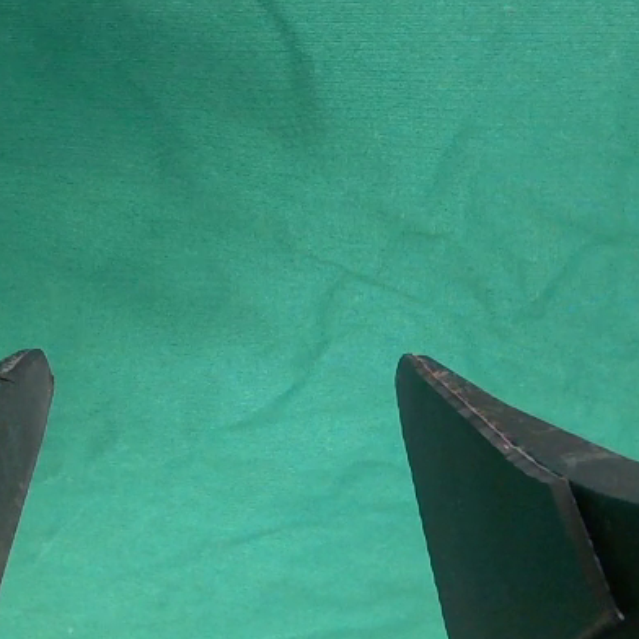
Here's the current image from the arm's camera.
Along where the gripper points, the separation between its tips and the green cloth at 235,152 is 8.6 cm.
